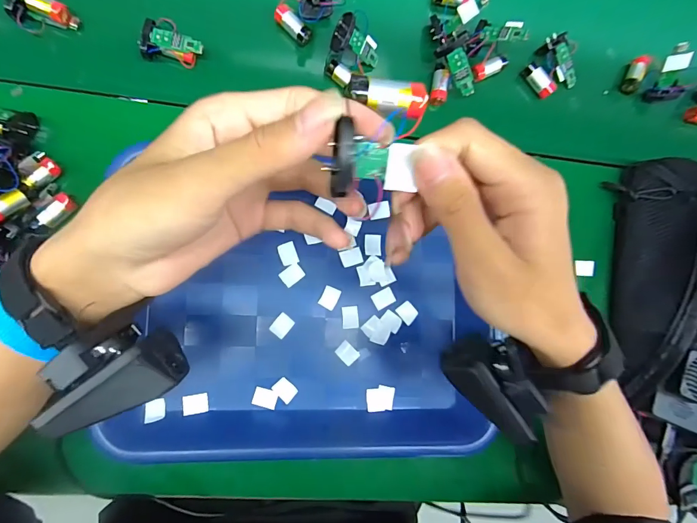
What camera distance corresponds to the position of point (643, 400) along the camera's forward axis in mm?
350

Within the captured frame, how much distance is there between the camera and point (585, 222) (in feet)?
1.378

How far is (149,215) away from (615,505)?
0.358m

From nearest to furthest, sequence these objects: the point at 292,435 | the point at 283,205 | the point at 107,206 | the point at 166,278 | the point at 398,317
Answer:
the point at 107,206, the point at 166,278, the point at 283,205, the point at 292,435, the point at 398,317

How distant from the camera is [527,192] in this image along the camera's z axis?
0.162m

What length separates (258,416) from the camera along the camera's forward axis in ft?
1.028

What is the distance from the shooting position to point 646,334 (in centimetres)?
36.2

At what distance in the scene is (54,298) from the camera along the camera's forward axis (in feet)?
0.516

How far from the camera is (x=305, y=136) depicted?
0.134m

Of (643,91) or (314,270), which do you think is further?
(643,91)

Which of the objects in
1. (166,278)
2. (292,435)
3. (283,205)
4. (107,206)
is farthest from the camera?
(292,435)

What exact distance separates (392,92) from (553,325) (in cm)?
13.5

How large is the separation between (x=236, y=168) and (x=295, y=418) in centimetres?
25.2

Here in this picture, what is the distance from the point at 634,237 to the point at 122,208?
0.446 metres

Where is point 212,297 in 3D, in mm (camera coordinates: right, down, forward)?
(-122, 32, 318)

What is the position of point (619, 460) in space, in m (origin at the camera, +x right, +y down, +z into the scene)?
(0.182, 0.135, 0.260)

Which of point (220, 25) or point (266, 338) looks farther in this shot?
point (220, 25)

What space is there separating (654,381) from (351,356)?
0.272m

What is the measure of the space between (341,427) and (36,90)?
40.3 cm

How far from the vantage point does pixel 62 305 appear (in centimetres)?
16.0

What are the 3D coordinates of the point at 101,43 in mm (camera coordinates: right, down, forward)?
(-236, -206, 341)

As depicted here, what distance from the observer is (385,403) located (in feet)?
1.104

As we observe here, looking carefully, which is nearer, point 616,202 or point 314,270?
point 314,270
